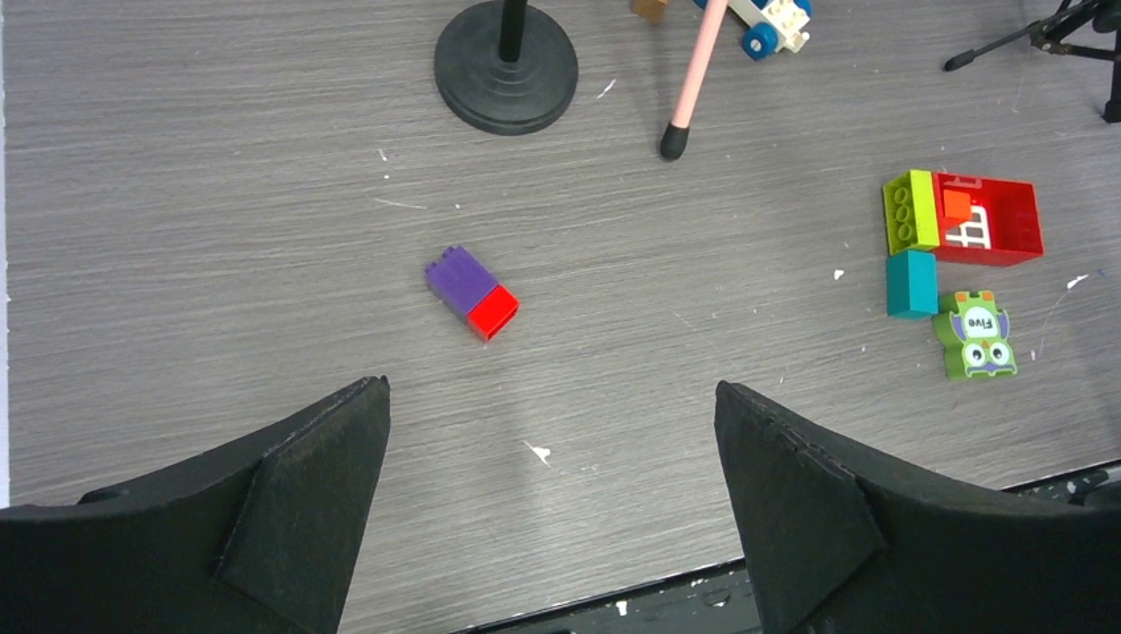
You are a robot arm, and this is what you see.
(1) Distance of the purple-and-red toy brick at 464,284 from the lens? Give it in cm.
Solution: 38.0 cm
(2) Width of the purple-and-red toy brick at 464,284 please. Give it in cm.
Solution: 3.5 cm
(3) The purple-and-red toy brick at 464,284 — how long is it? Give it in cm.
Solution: 6.1 cm
